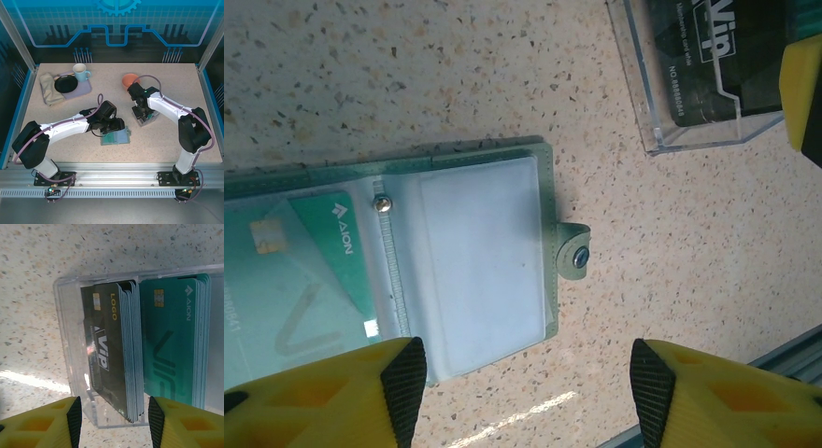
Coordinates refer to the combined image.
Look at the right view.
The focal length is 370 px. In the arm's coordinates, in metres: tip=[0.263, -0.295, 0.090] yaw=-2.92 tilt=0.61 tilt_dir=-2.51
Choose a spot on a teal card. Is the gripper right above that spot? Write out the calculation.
Teal card: pixel (327, 244)
Spot straight below the gripper: (439, 274)
Offset right in the image ≈ -0.040 m
Offset up in the image ≈ 0.019 m
Image right, in the arm's axes = (cos(yaw), sin(yaw)) = (cos(-2.92), sin(-2.92)) = (-0.976, -0.220)
Image up, in the arm's axes = (-sin(yaw), cos(yaw)) = (0.220, -0.976)
Move = offset right × image right + offset up × image up = -0.040 × (-0.976, -0.220) + 0.019 × (0.220, -0.976) = (0.043, -0.010) m
Target = tip + move = (0.263, -0.295) + (0.043, -0.010) = (0.306, -0.305) m
Distance to move = √(0.043² + (-0.010)²) = 0.044 m
Lined up (within 0.02 m)? 0.044 ≥ 0.02, so no
